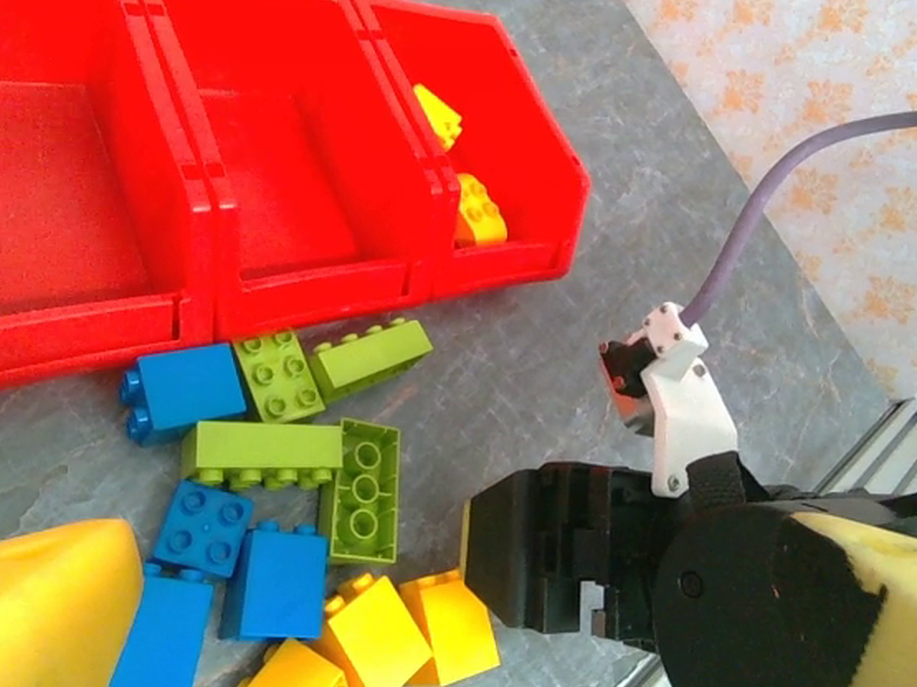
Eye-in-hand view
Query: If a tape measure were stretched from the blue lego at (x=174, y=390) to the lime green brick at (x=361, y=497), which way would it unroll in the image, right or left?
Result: Right
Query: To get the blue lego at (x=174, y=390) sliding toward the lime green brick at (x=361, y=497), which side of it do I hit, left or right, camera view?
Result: Left
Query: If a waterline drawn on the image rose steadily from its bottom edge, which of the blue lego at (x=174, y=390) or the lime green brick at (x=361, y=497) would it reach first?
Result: The lime green brick
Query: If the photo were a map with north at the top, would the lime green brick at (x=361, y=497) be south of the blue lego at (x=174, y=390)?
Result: Yes
